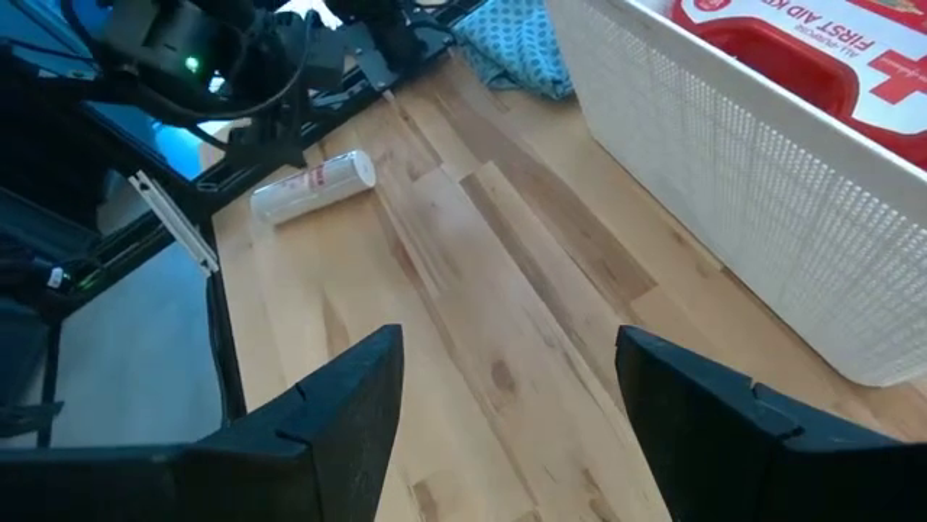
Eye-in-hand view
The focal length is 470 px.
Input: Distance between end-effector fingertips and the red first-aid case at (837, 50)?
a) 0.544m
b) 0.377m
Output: b)
